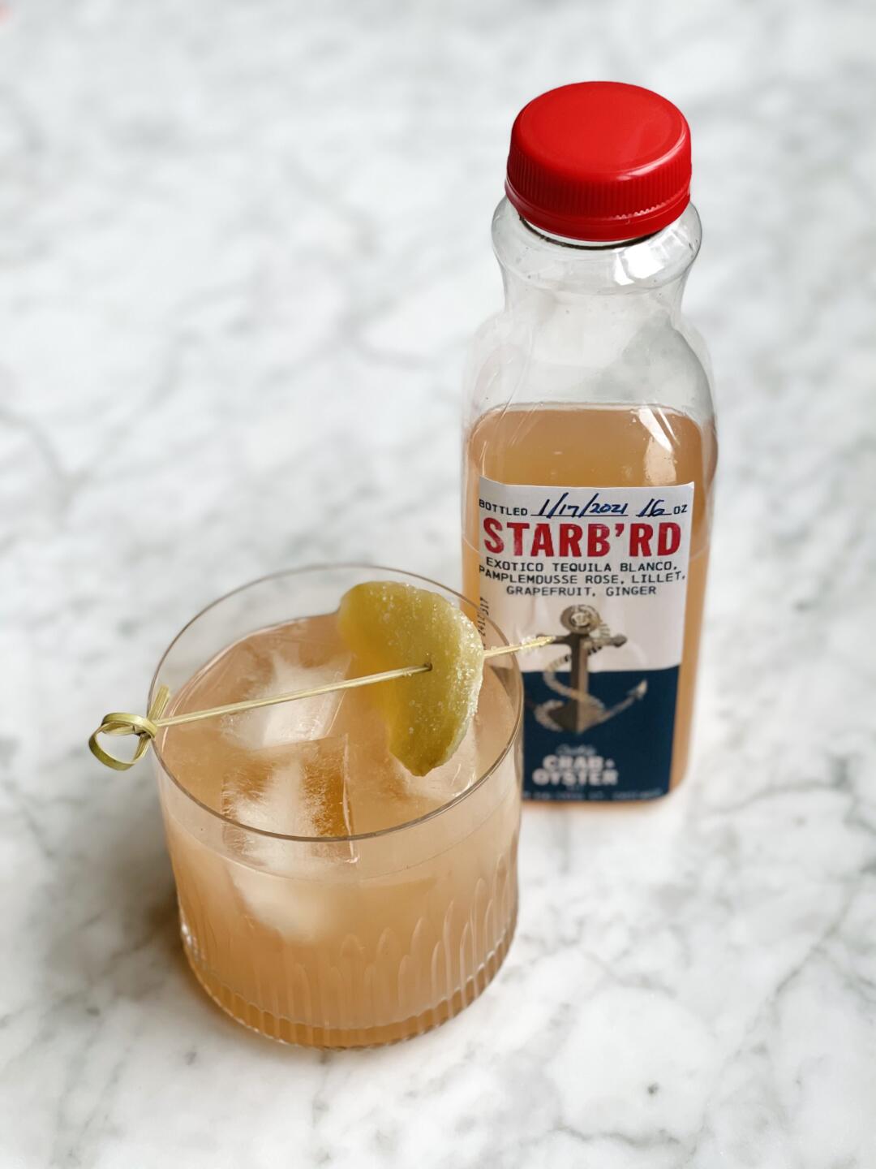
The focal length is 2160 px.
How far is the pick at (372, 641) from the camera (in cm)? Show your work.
Edge pixels: (90, 748), (547, 638)
Real span ~ 11.1 cm
Span in the image = sqrt((547 - 90)**2 + (748 - 638)**2) = 470 px
Distance = focal length * real span / span in the image = 2160 * 11.1 / 470 = 51.0 cm
